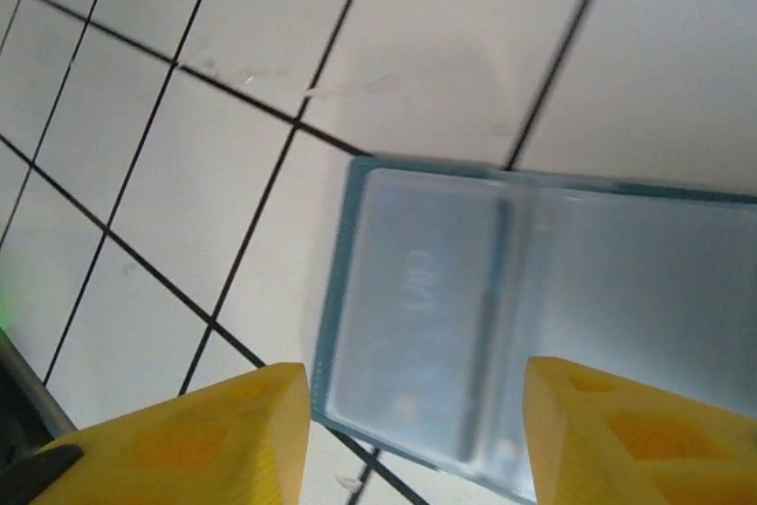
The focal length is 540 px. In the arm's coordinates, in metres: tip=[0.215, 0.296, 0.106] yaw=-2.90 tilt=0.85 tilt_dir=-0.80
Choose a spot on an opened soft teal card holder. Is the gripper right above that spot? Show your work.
Opened soft teal card holder: at (554, 321)
Going straight down, the gripper lands at: (559, 355)
Error right in the picture ≈ 0.002 m
Error up in the picture ≈ 0.011 m
Picture right, in the arm's axes = (cos(yaw), sin(yaw)) = (cos(-2.90), sin(-2.90)) = (-0.971, -0.239)
Picture up, in the arm's axes = (-sin(yaw), cos(yaw)) = (0.239, -0.971)
Move = error right × picture right + error up × picture up = 0.002 × (-0.971, -0.239) + 0.011 × (0.239, -0.971) = (0.001, -0.011) m
Goal = tip + move = (0.215, 0.296) + (0.001, -0.011) = (0.216, 0.285) m
Length of the move = √(0.001² + (-0.011)²) = 0.011 m
Lined up (within 0.02 m)? 0.011 < 0.02, so yes
